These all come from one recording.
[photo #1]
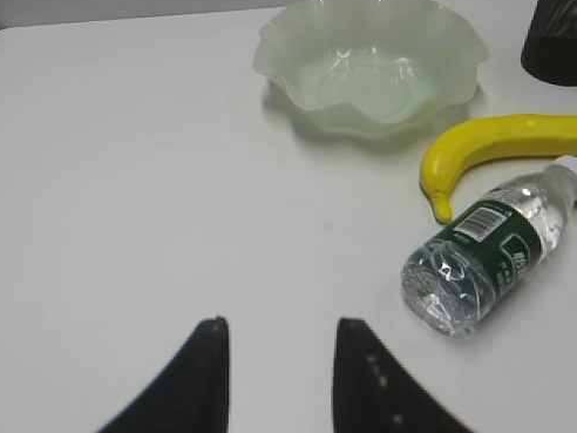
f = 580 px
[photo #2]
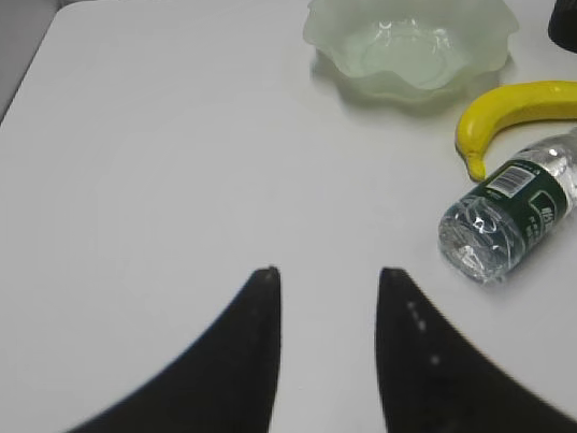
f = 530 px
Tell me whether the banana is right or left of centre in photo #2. right
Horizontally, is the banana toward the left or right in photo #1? right
